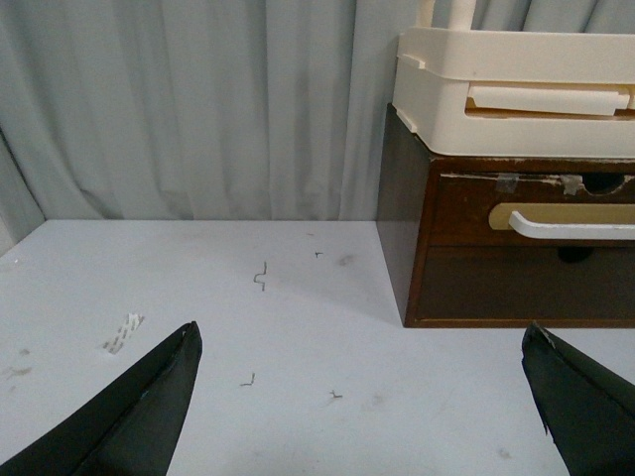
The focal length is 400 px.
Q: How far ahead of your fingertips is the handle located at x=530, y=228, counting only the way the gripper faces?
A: about 269 millimetres
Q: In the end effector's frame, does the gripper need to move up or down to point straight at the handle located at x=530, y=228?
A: down
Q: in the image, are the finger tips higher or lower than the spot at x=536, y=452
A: higher
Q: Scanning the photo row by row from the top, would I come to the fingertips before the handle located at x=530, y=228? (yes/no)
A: no
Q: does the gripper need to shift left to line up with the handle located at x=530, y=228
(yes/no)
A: no
